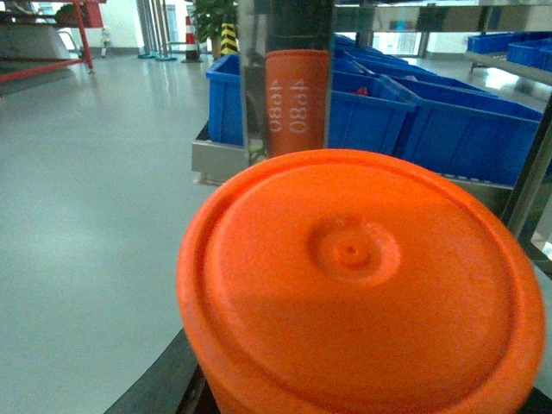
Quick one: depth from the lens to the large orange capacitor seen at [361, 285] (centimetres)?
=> 6.8 centimetres.
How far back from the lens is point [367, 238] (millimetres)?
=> 72 millimetres.
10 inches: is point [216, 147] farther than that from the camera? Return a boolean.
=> True
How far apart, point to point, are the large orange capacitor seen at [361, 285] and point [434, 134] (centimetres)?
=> 87.8 centimetres.
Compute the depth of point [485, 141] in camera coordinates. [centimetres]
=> 85.9 centimetres.
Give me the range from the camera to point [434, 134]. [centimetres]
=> 84.2 centimetres.
